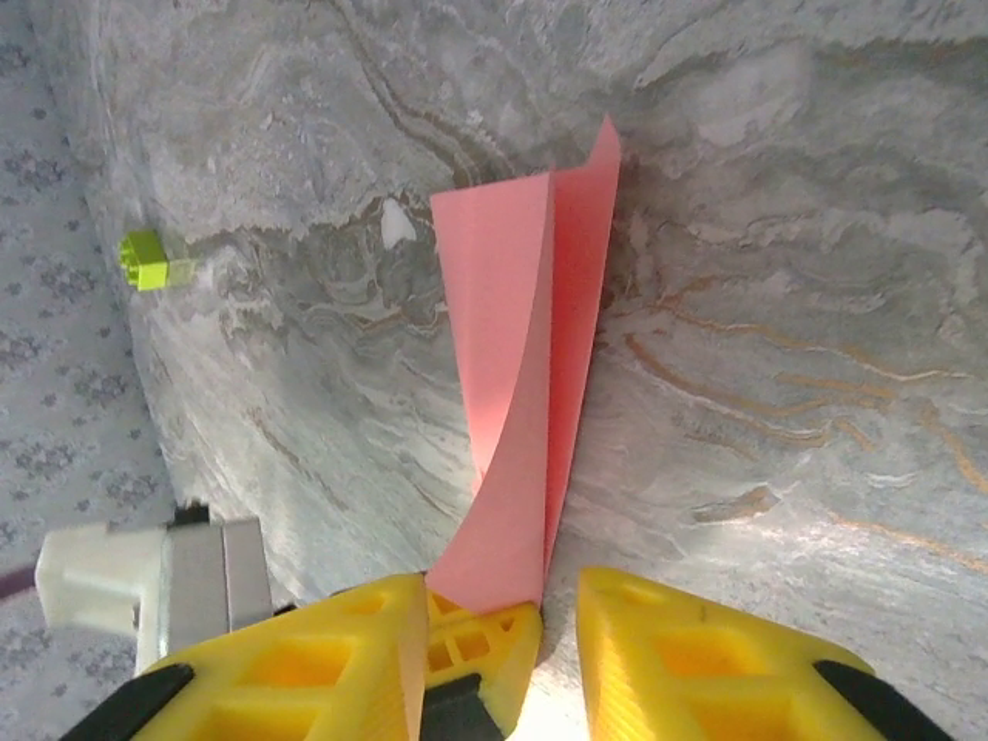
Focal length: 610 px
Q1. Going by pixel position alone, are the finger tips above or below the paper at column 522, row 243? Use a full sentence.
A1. In the image, the finger tips are below the paper at column 522, row 243.

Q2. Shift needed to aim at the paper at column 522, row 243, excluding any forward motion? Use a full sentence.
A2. The in-plane displacement between the gripper axis and the paper amounts to 0.7 cm to the right and 3.2 cm up.

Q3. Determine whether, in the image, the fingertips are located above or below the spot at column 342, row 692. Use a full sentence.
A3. The fingertips appear above the spot at column 342, row 692 in the image.

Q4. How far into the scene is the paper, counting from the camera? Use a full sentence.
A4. In this image, the depth of the paper is roughly 16.9 cm.

